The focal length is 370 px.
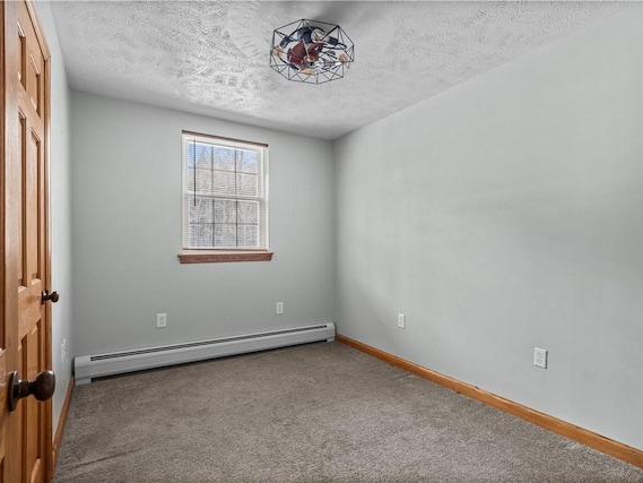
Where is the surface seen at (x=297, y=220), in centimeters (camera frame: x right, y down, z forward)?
(-26, -24, 412)

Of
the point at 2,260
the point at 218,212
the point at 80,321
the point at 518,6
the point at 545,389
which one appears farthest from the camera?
the point at 218,212

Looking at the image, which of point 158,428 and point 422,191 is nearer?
point 158,428

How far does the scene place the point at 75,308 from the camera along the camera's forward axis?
10.00ft

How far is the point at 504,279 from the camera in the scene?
8.15 feet

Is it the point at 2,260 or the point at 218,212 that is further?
the point at 218,212

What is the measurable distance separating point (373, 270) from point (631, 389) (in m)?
2.17

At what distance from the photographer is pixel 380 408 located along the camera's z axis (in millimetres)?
2499

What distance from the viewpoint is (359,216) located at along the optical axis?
3.89 m

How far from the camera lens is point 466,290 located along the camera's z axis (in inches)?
108

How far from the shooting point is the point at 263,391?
2.79 m

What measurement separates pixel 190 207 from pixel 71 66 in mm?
1389

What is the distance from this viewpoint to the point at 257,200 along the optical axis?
12.9 feet

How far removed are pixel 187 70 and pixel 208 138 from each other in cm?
104

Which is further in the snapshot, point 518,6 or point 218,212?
point 218,212

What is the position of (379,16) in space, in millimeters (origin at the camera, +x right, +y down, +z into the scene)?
(310, -1200, 1976)

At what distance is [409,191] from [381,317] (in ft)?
4.03

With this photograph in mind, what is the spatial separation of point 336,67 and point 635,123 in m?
1.70

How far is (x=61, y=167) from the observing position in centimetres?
239

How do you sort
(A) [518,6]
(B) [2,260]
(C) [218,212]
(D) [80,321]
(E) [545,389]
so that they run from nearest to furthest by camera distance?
(B) [2,260], (A) [518,6], (E) [545,389], (D) [80,321], (C) [218,212]

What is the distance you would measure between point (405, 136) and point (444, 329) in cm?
170

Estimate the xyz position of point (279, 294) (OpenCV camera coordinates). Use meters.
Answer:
(-0.44, 0.57, 3.99)

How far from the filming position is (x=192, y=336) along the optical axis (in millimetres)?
3514
